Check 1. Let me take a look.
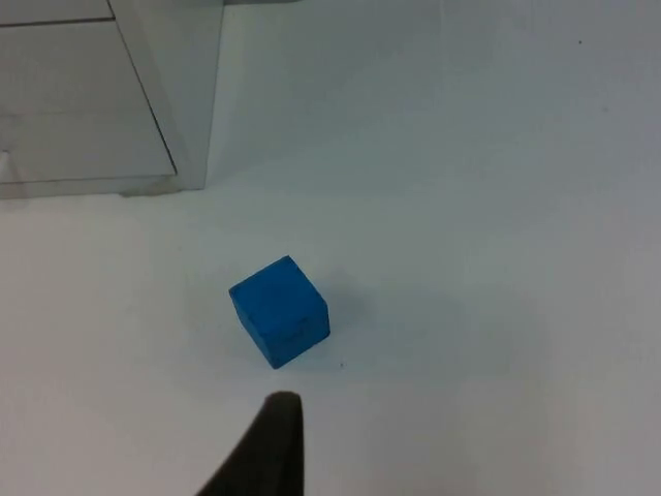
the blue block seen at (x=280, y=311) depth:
0.416 m
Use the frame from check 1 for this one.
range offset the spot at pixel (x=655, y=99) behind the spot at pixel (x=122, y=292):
0.074 m
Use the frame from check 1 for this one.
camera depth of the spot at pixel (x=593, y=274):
0.473 m
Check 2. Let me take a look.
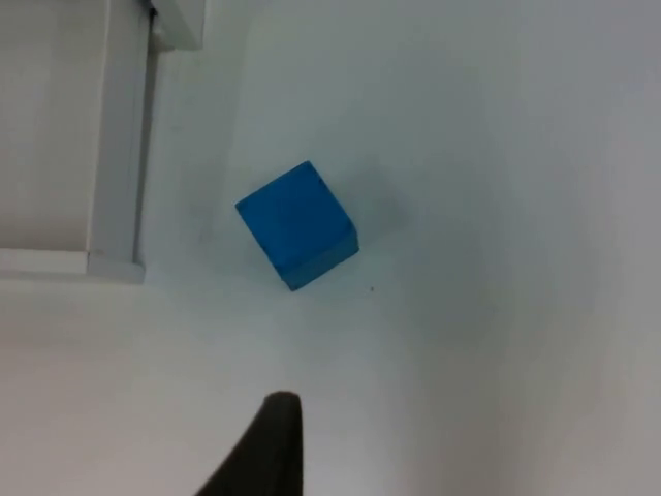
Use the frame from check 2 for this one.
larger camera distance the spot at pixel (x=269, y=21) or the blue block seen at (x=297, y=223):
the spot at pixel (x=269, y=21)
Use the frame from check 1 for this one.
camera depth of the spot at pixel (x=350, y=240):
0.503 m
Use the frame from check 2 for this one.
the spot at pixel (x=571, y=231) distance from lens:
0.375 m
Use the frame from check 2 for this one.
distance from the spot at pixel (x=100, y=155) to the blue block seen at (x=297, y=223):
0.113 m
